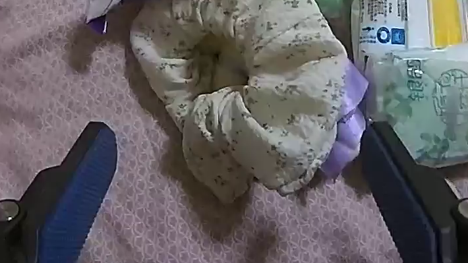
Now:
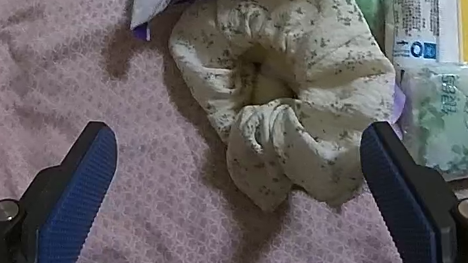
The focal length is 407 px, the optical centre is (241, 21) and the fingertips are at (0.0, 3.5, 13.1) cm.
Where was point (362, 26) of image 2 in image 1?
[311, 8]
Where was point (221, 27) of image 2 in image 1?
[175, 17]
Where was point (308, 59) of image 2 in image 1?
[255, 43]
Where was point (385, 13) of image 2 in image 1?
out of view
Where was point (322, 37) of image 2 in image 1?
[269, 20]
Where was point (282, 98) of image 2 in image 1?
[234, 85]
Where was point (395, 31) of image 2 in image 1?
[361, 18]
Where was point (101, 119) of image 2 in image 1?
[67, 113]
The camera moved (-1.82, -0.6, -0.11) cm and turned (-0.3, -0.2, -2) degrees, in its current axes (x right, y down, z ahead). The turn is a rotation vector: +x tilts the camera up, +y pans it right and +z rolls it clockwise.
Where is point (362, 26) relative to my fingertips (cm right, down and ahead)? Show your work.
Match in image 1: (311, 8)
Lens distortion: small
With the camera's turn undone = (311, 8) rotated by (0.3, 0.2, 2) degrees = (313, 8)
Parallax in x = 313 - 362 = -49 px
Pixels from centre = 313 - 241 = 72 px
Depth = (focal length * move right - pixels from centre * move ahead) / parallax = (407 * (-1.82) - 72 * (-0.11)) / (-49) = (-740.74 - (-7.92)) / (-49) = -732.82 / (-49) = 15.0 cm
Right of the camera = (x - centre x) * depth / focal length = (362 - 241) * 15.0 / 407 = 4.5 cm
Down from the camera = (y - centre y) * depth / focal length = (26 - 21) * 15.0 / 407 = 0.2 cm
From the fingertips = (right, down, depth) - fingertips = (4.5, 0.2, 15.0) - (0.0, 3.5, 13.1) = (4.5, -3.3, 1.9) cm
Would closing now pinch that exact spot? no
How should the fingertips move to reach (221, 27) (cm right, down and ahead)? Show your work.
Match in image 1: (175, 17)
Lens distortion: small
With the camera's turn undone = (175, 17) rotated by (0.3, 0.2, 2) degrees = (177, 13)
Parallax in x = 177 - 221 = -44 px
Pixels from centre = 177 - 241 = -64 px
Depth = (focal length * move right - pixels from centre * move ahead) / parallax = (407 * (-1.82) - (-64) * (-0.11)) / (-44) = (-740.74 - 7.04) / (-44) = -747.78 / (-44) = 17.0 cm
Right of the camera = (x - centre x) * depth / focal length = (221 - 241) * 17.0 / 407 = -0.8 cm
Down from the camera = (y - centre y) * depth / focal length = (27 - 21) * 17.0 / 407 = 0.3 cm
From the fingertips = (right, down, depth) - fingertips = (-0.8, 0.3, 17.0) - (0.0, 3.5, 13.1) = (-0.8, -3.2, 3.9) cm
Would closing now pinch that exact spot? no
